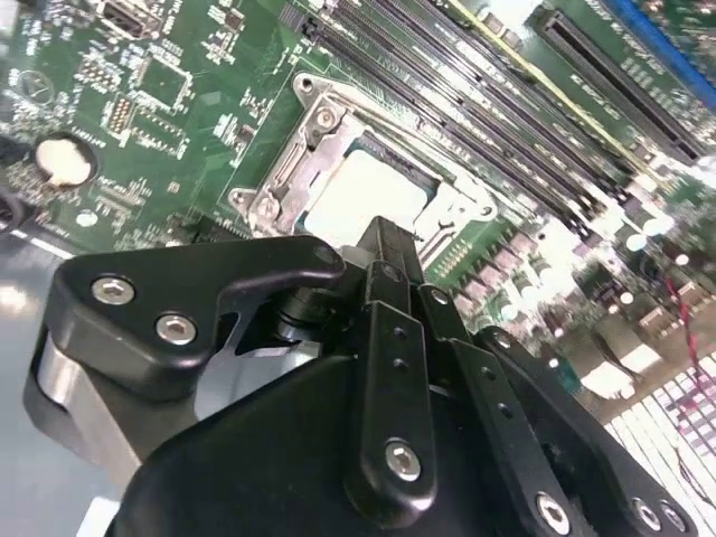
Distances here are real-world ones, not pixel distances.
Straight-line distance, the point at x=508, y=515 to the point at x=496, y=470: 0.7 centimeters.
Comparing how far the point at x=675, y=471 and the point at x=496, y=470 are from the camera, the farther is the point at x=675, y=471.
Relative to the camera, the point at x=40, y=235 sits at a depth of 19.8 centimeters.
